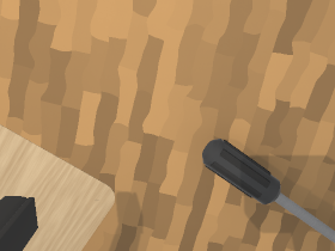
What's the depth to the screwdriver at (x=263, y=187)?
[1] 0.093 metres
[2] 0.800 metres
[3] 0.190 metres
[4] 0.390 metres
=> [3] 0.190 metres
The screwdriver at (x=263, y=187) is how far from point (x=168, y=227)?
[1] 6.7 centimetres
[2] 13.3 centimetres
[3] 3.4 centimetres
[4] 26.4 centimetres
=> [1] 6.7 centimetres
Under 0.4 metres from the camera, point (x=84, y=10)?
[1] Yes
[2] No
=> [1] Yes
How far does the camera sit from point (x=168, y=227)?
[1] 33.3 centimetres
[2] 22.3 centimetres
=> [2] 22.3 centimetres
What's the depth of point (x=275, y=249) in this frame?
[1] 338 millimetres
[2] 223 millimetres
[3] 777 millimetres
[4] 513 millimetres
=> [2] 223 millimetres
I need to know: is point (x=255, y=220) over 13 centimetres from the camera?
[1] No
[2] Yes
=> [2] Yes
